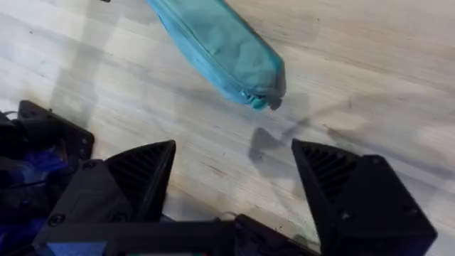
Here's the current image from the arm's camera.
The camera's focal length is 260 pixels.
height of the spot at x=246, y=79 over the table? It's 3.0 inches up.
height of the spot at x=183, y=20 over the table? It's 3.8 inches up.
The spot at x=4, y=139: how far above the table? It's 4.2 inches up.
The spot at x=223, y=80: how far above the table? Its height is 3.6 inches.
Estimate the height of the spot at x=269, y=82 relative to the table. It's 2.2 inches up.
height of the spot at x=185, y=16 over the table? Its height is 3.7 inches.
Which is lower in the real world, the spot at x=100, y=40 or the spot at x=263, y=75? It's the spot at x=100, y=40.
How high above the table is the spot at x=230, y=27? Its height is 2.2 inches.
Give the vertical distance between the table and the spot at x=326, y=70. It's 0.0 inches up.
